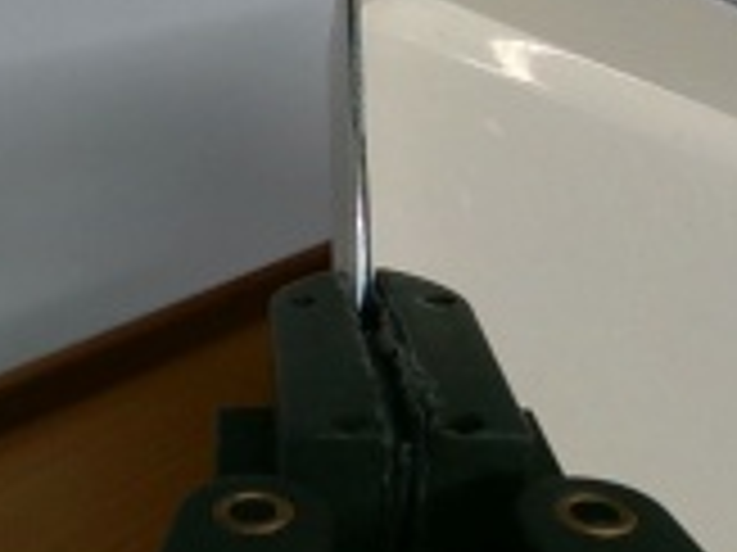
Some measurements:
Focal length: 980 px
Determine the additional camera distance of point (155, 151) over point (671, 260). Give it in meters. 0.046 metres farther.
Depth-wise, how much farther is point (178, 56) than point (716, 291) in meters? Just about 0.060 metres.
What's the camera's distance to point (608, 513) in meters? That's 0.073 metres.
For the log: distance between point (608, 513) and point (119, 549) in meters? They're about 0.115 metres apart.
